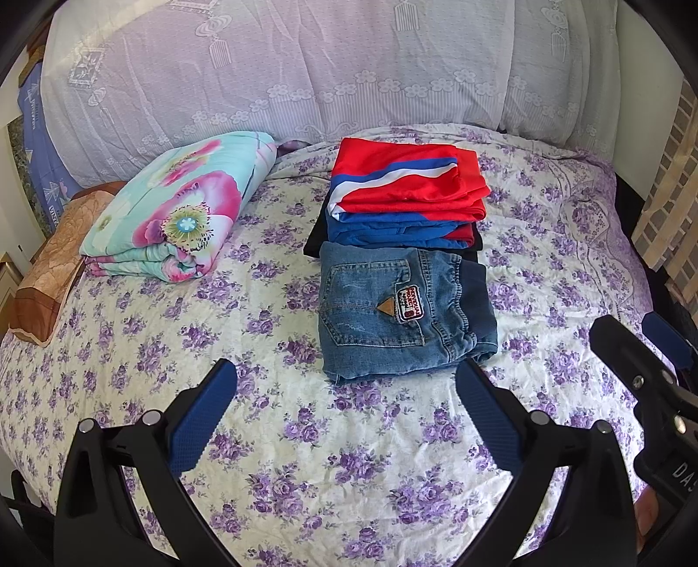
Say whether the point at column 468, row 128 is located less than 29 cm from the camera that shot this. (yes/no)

No

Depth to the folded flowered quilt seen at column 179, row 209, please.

38.9 cm

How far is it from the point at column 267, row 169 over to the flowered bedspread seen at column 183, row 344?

45.6 cm

